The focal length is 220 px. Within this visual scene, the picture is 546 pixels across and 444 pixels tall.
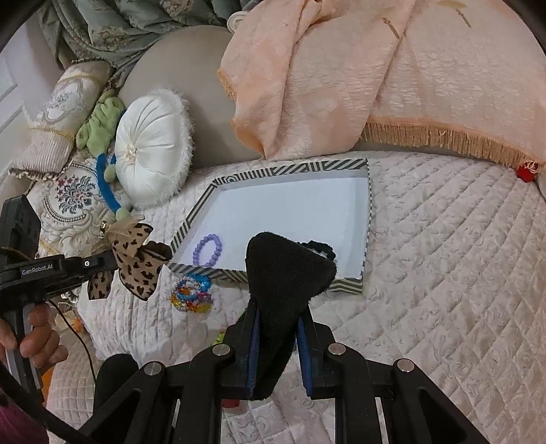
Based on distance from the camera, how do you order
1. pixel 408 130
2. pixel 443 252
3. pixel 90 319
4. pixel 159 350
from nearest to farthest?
pixel 443 252 < pixel 159 350 < pixel 408 130 < pixel 90 319

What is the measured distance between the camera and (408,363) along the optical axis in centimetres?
5.8

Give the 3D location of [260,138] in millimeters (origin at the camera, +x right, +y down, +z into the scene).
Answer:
(-29, -204, 523)

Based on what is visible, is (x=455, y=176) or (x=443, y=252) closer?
(x=443, y=252)

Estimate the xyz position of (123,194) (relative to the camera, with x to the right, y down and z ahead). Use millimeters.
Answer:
(-560, -119, 706)

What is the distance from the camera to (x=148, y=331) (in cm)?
29.2

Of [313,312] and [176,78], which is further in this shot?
[176,78]

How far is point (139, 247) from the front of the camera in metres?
0.16

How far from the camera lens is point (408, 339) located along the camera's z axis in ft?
0.56

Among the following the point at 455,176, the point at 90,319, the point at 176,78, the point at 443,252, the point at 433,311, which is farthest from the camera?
the point at 176,78

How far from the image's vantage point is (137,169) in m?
0.58

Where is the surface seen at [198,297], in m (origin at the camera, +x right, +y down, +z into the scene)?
(-0.107, 0.107, 0.298)

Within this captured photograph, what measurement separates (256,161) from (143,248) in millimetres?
447

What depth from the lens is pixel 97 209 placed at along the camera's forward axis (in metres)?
0.63

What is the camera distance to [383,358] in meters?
0.17

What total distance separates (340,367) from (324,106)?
0.44 meters

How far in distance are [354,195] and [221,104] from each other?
1.435 feet

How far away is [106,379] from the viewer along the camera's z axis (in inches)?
9.02

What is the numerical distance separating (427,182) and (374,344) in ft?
0.90

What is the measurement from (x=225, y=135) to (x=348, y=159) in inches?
15.49

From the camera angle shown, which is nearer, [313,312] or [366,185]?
[313,312]

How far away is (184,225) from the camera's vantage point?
411mm
